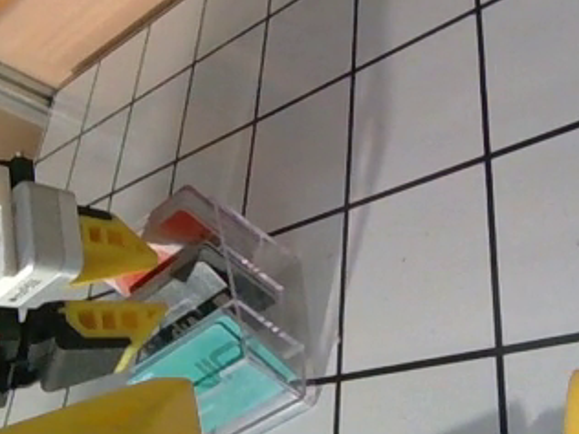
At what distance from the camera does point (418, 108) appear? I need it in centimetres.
Roughly 41.6 centimetres from the viewpoint.

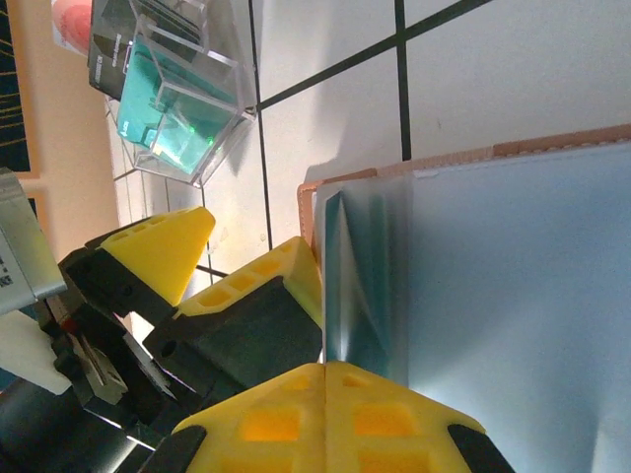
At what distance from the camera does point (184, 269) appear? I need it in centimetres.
Roughly 23.9 centimetres from the viewpoint.

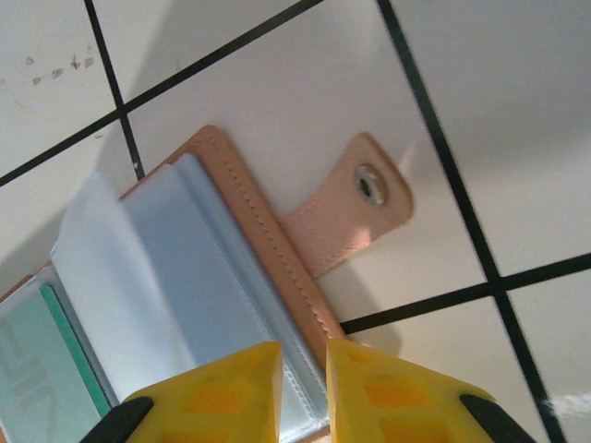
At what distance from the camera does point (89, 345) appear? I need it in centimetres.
Roughly 13.6 centimetres from the viewpoint.

